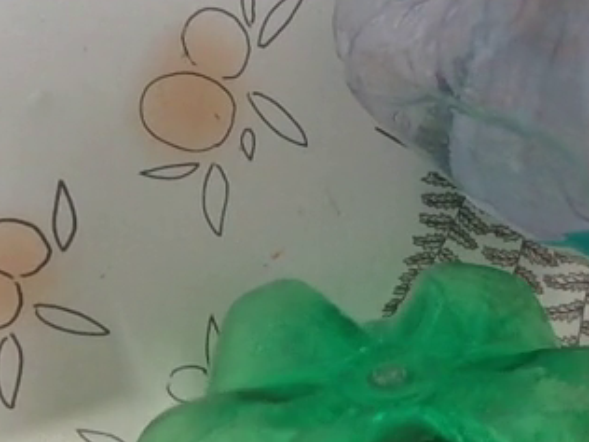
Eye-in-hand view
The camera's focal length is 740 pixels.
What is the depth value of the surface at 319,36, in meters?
0.106 m
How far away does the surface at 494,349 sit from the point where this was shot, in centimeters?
8.7 cm
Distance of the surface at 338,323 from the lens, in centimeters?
9.1 cm
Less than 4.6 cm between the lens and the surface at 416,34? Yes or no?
No
